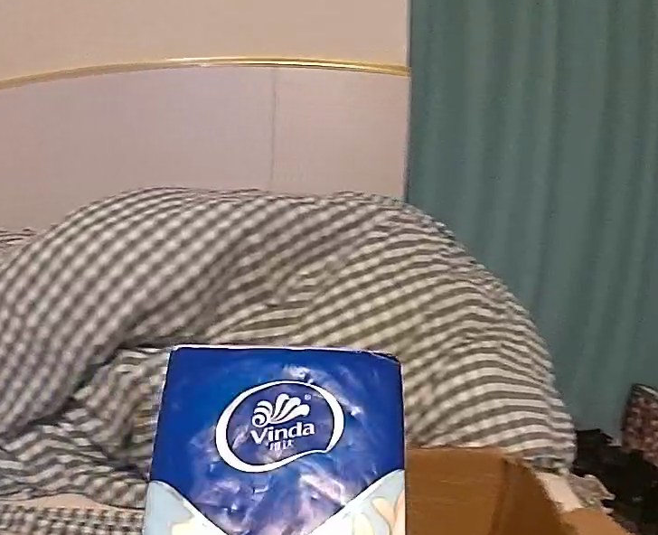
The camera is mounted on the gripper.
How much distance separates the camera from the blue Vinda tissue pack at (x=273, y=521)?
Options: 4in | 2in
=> 4in
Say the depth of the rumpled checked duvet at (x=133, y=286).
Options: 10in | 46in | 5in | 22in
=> 22in
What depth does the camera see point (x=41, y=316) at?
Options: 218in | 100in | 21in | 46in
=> 21in
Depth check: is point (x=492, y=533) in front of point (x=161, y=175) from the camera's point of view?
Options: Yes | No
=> Yes
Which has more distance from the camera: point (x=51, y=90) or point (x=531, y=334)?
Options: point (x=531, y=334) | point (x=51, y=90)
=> point (x=51, y=90)
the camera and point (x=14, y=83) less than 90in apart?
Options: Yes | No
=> Yes
